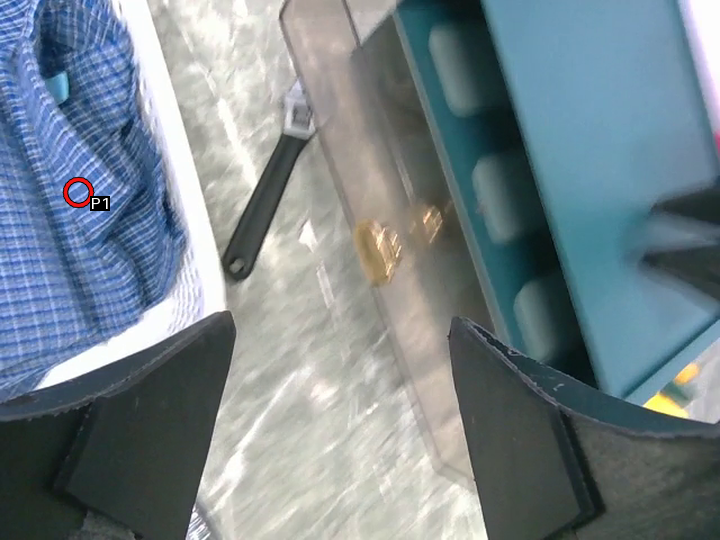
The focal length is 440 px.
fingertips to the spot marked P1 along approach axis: 4.3 inches
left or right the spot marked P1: Left
